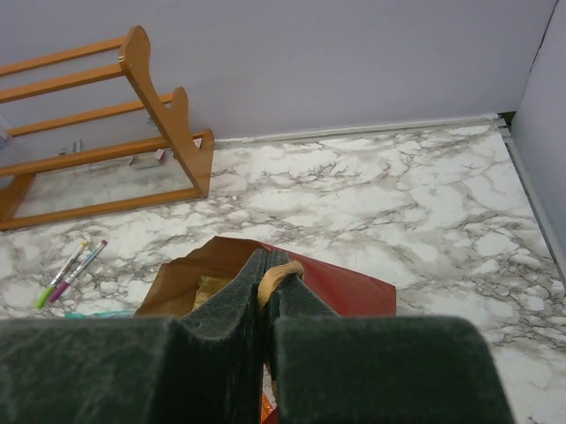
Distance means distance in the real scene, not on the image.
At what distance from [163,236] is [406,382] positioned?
682 millimetres

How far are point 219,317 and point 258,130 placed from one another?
0.739 metres

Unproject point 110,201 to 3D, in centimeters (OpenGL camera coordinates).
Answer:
(-38.1, 2.6, -75.6)

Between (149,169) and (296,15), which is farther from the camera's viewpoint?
(149,169)

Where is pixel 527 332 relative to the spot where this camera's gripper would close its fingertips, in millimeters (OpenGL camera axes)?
(322, -136, -297)

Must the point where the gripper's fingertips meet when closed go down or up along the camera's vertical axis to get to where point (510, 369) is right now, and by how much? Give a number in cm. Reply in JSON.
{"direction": "down", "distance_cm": 17.5}

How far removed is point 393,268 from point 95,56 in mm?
571

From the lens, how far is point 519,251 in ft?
1.675

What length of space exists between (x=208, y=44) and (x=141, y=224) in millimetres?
370

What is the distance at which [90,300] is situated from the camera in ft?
2.007

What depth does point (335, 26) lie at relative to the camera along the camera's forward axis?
1.936 feet

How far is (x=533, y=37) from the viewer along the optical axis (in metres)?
0.577

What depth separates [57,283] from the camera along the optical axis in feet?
2.117

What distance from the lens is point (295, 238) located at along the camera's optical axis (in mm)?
605

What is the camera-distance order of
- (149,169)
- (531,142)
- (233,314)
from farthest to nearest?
(149,169) → (531,142) → (233,314)

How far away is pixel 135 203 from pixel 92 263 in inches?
5.59

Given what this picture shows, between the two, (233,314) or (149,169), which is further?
(149,169)

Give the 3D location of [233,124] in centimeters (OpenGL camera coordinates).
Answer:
(-11.3, 20.0, -77.6)

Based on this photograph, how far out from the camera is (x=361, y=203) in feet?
2.035

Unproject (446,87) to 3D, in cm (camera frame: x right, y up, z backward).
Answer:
(31.0, 24.3, -66.2)

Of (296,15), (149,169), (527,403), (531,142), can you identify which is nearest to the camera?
(527,403)

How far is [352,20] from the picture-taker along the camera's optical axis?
0.581m

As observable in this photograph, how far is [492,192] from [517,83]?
0.233 meters

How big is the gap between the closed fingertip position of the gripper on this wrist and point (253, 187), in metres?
0.556

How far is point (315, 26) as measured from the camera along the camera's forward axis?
0.594 m

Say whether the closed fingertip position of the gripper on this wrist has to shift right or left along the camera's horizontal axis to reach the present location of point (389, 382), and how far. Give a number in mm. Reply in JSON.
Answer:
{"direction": "right", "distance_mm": 16}
